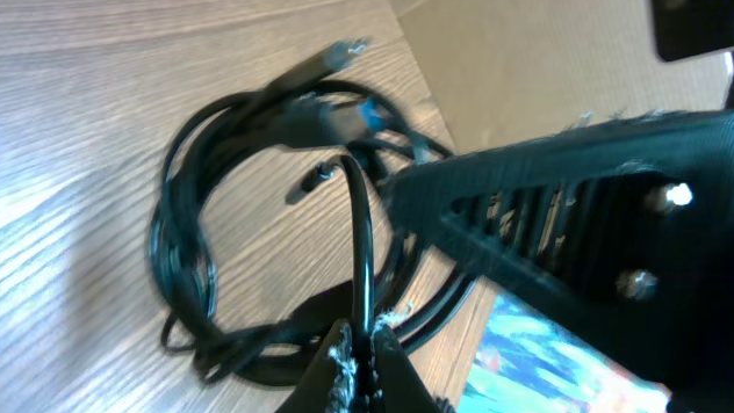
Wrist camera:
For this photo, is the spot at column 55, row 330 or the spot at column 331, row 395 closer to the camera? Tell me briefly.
Pretty sure it's the spot at column 331, row 395.
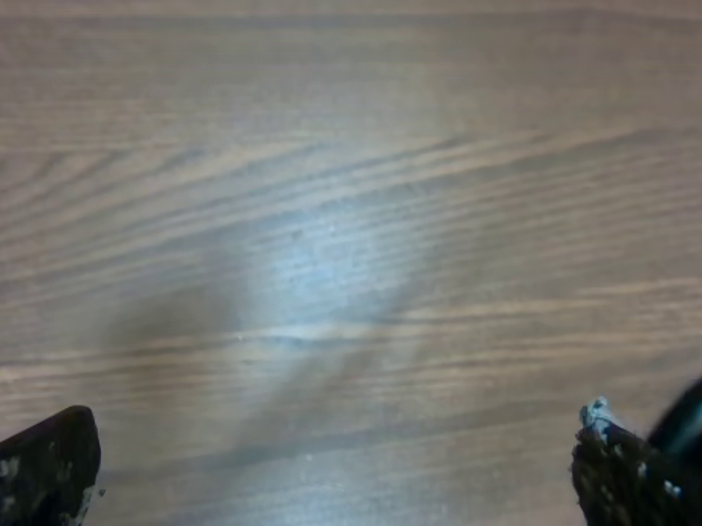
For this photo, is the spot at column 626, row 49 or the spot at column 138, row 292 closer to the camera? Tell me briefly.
Pretty sure it's the spot at column 138, row 292.
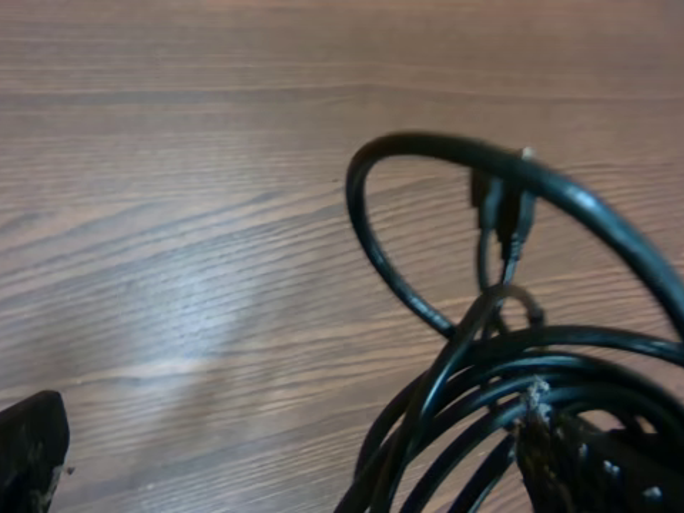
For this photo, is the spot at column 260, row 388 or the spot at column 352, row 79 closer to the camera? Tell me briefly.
Pretty sure it's the spot at column 260, row 388.
